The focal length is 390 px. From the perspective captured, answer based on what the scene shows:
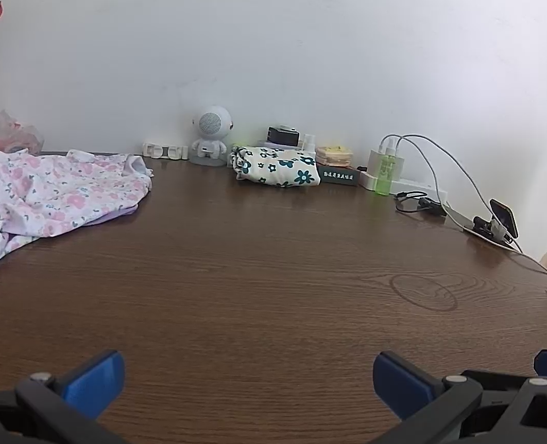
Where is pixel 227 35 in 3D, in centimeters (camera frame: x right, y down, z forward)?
(-9.6, -42.5, 79.3)

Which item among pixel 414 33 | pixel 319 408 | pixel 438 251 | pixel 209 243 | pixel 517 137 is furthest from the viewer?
pixel 517 137

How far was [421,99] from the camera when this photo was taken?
35.42 inches

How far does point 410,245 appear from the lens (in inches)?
20.00

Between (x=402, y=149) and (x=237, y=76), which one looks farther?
(x=402, y=149)

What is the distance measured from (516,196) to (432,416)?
3.962 ft

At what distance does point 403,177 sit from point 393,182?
154 millimetres

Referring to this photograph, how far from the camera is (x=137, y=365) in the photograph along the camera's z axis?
0.21 meters

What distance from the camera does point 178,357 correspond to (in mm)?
221

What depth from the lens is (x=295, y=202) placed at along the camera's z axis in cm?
62.4

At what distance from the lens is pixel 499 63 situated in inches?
34.77

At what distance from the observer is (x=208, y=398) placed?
0.631ft

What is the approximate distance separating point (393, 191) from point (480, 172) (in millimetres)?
371

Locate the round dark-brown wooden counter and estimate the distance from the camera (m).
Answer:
(250, 282), 0.333 m

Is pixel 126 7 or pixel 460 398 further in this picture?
pixel 126 7

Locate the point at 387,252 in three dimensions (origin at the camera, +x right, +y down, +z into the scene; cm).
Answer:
(14.4, 3.6, 46.8)

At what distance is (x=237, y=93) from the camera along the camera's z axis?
841mm

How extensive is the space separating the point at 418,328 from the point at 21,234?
15.02 inches
